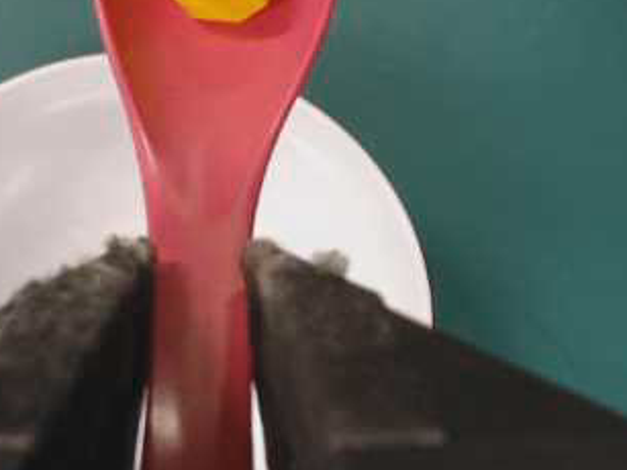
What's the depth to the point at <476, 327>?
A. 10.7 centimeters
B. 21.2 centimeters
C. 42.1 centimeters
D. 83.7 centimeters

C

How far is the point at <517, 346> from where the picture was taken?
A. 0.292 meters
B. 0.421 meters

B

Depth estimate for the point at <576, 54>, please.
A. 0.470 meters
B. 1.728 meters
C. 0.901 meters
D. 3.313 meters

A

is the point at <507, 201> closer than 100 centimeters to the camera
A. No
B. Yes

B

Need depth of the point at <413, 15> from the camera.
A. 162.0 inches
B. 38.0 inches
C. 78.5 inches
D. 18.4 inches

D

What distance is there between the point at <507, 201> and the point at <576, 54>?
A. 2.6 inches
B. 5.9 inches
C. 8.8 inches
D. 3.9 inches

A

